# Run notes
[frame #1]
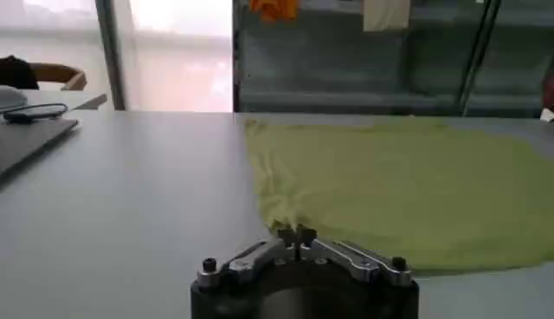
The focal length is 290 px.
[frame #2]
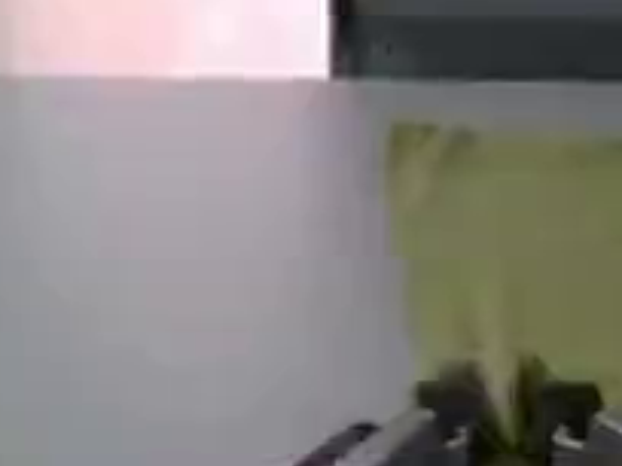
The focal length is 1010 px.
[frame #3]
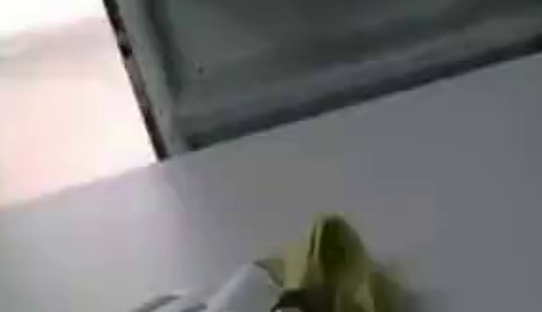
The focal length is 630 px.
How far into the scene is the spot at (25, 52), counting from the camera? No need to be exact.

172 cm

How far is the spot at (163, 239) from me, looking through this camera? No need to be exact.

44 cm

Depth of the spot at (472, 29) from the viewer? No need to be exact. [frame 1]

113 cm

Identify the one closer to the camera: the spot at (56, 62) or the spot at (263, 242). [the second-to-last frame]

The spot at (263, 242)

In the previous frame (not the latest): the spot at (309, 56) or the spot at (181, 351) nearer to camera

The spot at (181, 351)

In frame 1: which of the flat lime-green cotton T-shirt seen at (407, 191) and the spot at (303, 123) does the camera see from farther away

The spot at (303, 123)

